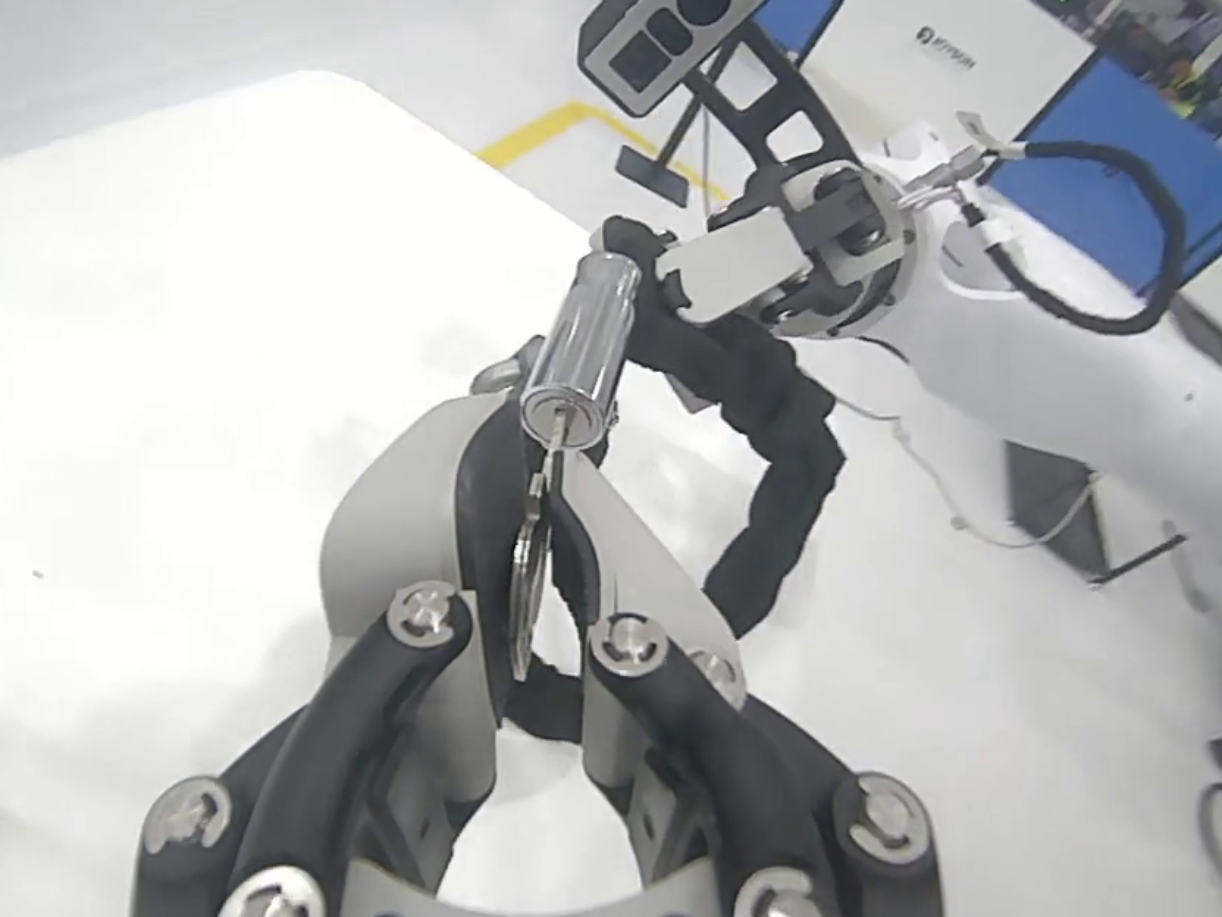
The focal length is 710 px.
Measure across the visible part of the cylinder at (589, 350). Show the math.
Real size ≈ 1.7 cm
Edges: (545, 340), (622, 359)
Size in the image = sqrt((622 - 545)^2 + (359 - 340)^2) = 79 px
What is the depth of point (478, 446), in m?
0.12
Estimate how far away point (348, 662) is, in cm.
8.6
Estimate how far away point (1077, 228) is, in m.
3.32
